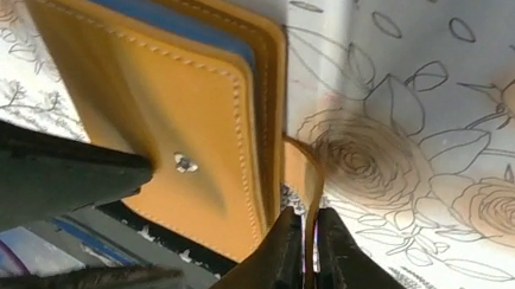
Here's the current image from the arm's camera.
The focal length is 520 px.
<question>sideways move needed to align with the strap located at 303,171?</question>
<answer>Left 0.1 inches.</answer>
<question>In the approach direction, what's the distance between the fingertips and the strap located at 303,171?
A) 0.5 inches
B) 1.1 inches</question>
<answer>A)</answer>
